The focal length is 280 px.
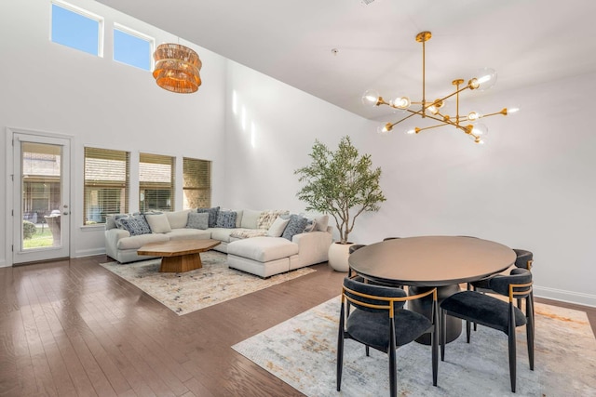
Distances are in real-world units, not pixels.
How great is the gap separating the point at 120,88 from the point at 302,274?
548 cm

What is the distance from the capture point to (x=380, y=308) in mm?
1644

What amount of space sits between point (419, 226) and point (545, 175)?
5.68ft

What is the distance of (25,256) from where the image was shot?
498 centimetres

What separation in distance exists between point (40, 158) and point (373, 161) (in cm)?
610

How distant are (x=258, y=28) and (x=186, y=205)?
5896 millimetres

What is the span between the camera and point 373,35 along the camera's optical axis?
2561 mm

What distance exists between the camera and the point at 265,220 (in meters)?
6.05

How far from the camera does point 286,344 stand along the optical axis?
2439mm

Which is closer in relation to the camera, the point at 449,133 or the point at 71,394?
the point at 71,394

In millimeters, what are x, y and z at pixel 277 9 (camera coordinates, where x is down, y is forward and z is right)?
(-1488, 2230, -165)

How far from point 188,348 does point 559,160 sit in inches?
184

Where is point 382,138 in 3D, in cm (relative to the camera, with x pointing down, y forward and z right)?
(-108, 506, 151)

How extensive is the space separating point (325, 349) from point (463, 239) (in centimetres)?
201

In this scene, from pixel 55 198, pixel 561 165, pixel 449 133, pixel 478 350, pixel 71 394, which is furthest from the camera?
pixel 55 198

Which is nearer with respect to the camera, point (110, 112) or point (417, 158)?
point (417, 158)

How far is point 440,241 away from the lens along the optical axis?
310 cm

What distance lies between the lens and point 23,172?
4988 mm

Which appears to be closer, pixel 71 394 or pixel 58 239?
pixel 71 394

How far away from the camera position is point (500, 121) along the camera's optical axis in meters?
3.92

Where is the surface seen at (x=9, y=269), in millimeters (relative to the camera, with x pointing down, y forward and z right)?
(1165, 4664, -4745)

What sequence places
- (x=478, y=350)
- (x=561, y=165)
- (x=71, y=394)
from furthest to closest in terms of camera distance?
1. (x=561, y=165)
2. (x=478, y=350)
3. (x=71, y=394)

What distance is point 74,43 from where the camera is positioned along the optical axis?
552 cm
